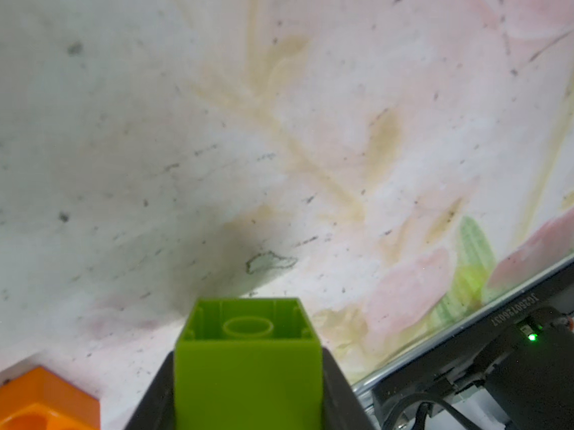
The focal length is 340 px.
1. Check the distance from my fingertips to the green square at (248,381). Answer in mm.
26
